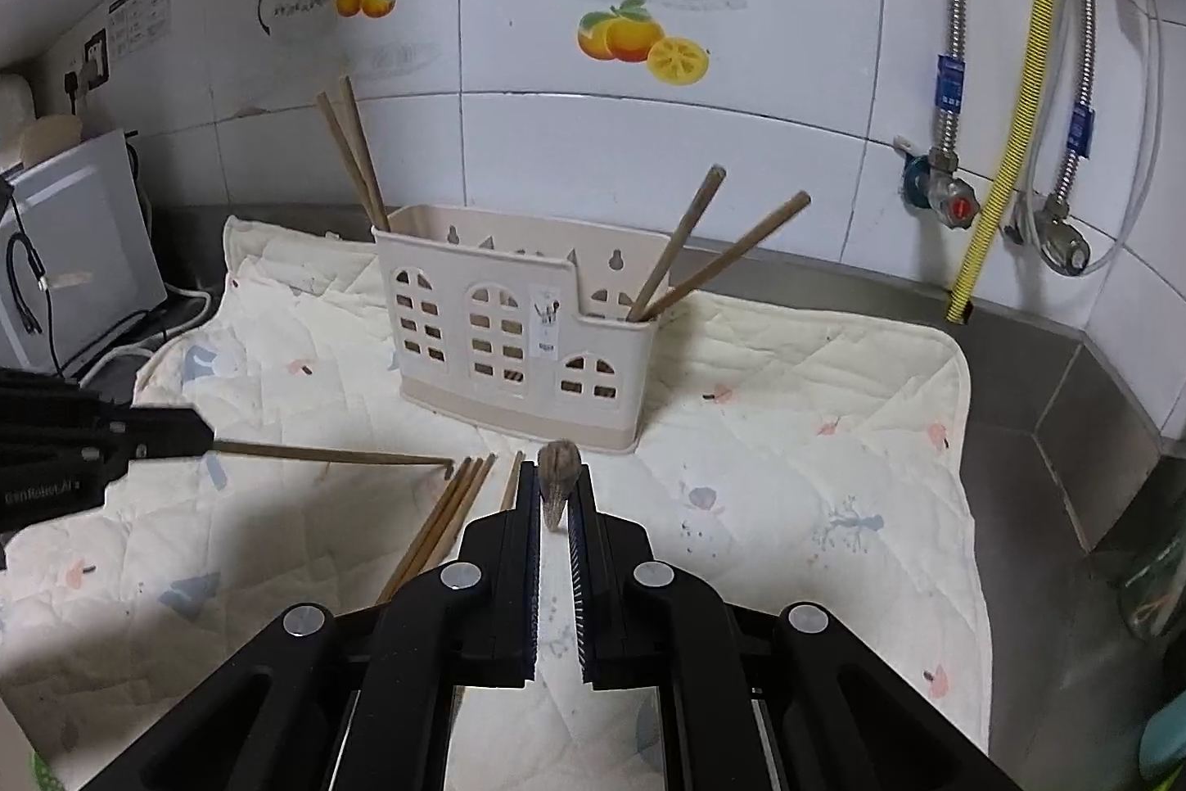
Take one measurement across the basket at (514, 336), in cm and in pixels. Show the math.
Physical size ≈ 15.4 cm
Opposite edges: (496, 429), (523, 216)
Size in the image = √((523 - 496)² + (429 - 216)²) = 215 px
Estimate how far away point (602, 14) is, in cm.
31.7
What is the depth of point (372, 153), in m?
0.434
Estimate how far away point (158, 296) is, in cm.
51.7
